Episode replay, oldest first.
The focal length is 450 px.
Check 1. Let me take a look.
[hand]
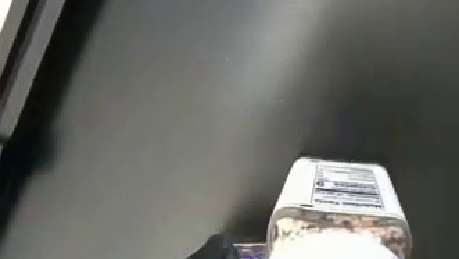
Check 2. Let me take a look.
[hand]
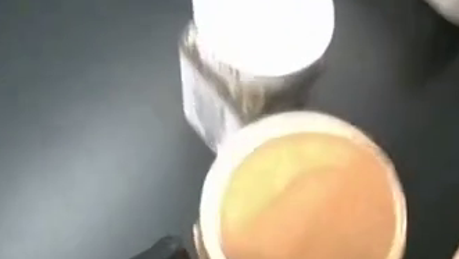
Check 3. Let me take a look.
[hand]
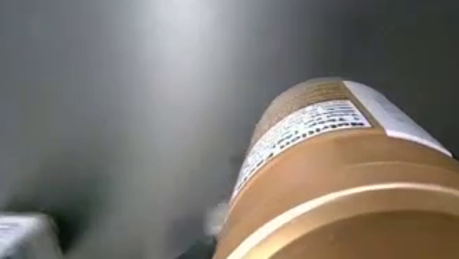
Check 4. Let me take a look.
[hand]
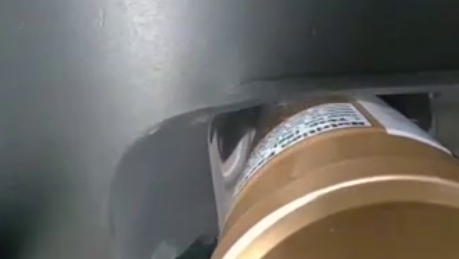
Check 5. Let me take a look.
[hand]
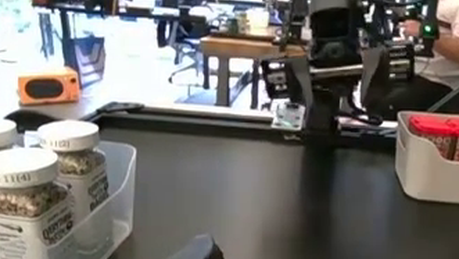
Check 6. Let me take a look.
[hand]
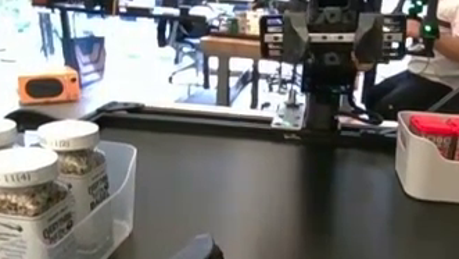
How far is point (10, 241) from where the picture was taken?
0.304m
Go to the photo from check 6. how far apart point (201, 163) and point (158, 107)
0.222m
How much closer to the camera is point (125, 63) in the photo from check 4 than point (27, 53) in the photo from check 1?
0.041m
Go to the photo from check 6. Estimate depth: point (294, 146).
0.573m
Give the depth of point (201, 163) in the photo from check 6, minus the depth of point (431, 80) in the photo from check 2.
0.252m
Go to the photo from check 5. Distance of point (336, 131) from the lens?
0.607m
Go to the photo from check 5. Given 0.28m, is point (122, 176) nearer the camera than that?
no
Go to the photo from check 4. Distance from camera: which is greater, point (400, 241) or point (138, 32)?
point (138, 32)
